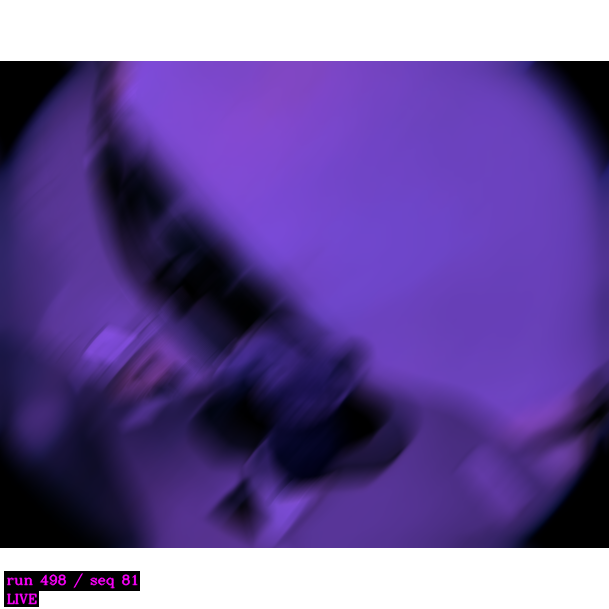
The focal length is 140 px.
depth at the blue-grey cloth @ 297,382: 0.072 metres
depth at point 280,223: 0.082 metres
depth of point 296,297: 0.102 metres
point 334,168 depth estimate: 0.061 metres
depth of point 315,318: 0.106 metres
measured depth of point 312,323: 0.109 metres
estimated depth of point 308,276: 0.093 metres
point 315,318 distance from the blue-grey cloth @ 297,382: 0.048 metres
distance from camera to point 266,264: 0.097 metres
